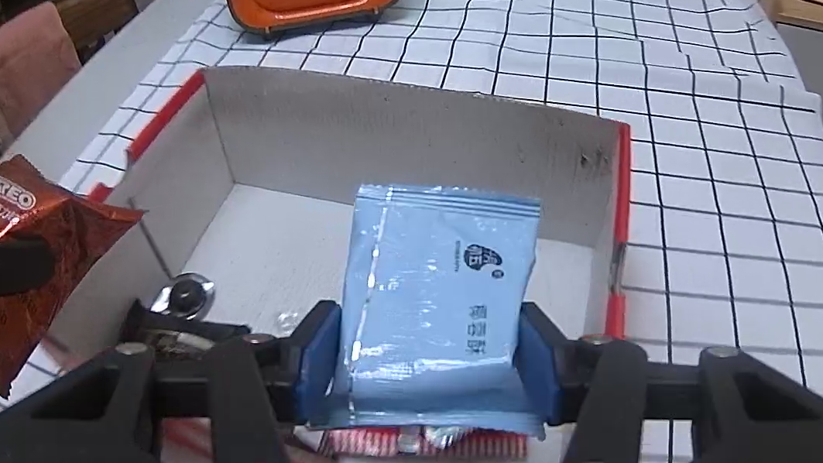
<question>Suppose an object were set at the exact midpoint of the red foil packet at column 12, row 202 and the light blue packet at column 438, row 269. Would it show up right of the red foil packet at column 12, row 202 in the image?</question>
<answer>yes</answer>
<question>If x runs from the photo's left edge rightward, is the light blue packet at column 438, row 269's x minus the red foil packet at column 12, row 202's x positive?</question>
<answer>yes</answer>
